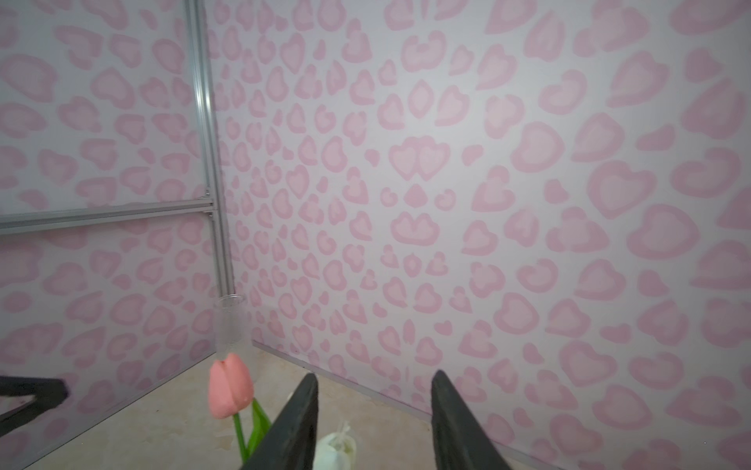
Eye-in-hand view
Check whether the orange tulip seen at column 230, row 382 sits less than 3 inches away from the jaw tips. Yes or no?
No
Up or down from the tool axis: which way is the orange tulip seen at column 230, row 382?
Down
